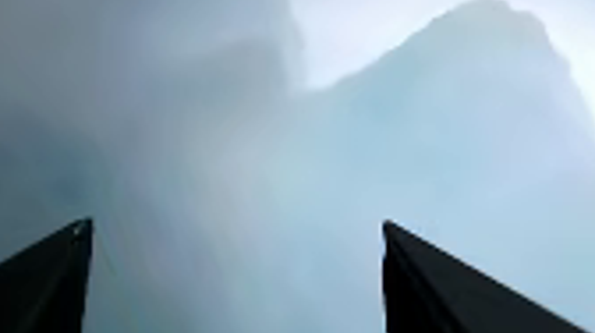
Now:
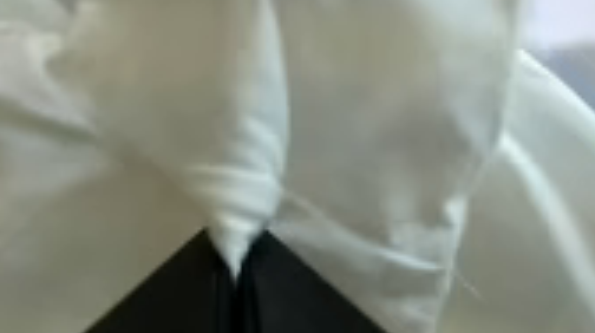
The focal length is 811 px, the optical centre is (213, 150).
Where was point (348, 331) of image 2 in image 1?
on the gripper
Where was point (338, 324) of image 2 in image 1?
on the gripper
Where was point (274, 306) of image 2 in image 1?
on the gripper
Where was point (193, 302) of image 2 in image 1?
on the gripper
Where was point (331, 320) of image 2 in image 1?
on the gripper
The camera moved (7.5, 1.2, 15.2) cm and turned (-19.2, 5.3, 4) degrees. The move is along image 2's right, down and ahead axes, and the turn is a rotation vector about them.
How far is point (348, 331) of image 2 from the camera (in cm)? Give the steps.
Match in image 1: it moves with the camera, so can't triangulate
Depth by eye ≈ 11.6 cm
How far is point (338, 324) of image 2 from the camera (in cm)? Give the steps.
Match in image 1: it moves with the camera, so can't triangulate
Depth by eye ≈ 11.8 cm
